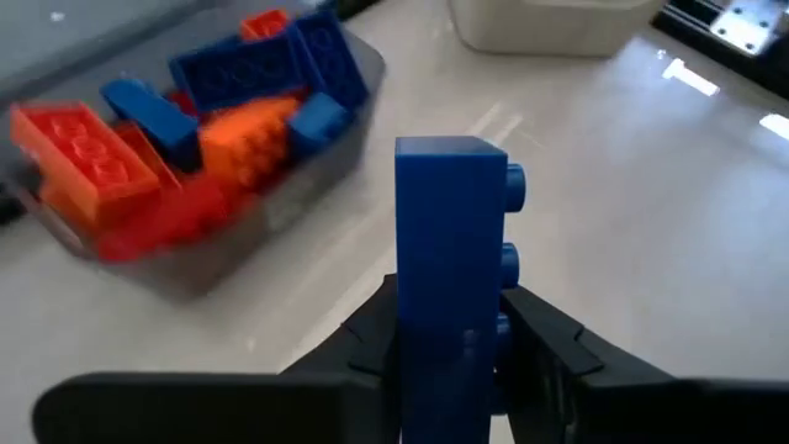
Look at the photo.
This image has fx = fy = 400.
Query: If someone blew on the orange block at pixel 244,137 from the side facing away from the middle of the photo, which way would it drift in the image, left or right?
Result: right
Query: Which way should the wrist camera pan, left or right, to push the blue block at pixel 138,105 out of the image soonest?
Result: right
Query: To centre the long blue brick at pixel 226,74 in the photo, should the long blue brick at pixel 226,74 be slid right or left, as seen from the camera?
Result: right
